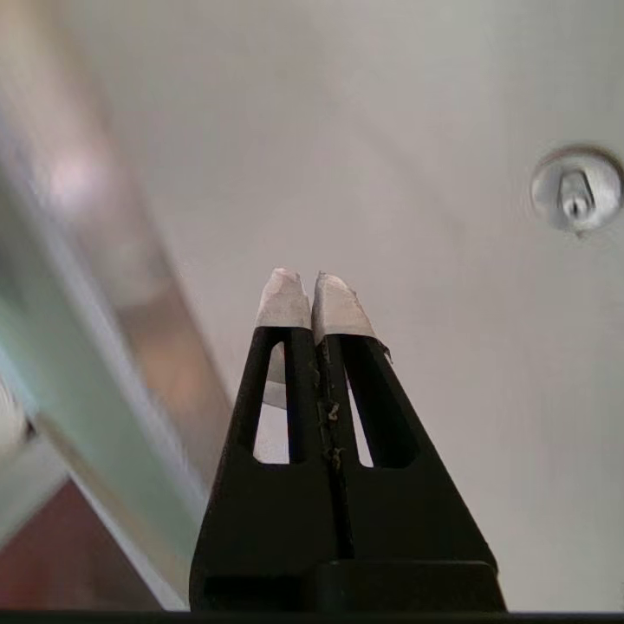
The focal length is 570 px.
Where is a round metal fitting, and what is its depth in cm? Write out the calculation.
Location: (577, 190)
Opposite edges: (548, 154), (610, 220)
Span in pixels = sqrt((610 - 548)^2 + (220 - 154)^2) = 91 px
Actual span ≈ 5.7 cm
Distance from the camera = focal length * actual span / span in pixels = 570 * 5.7 / 91 = 35.7 cm
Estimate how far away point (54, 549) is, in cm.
76.9
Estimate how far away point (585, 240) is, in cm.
37.4
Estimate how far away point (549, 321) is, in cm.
41.4
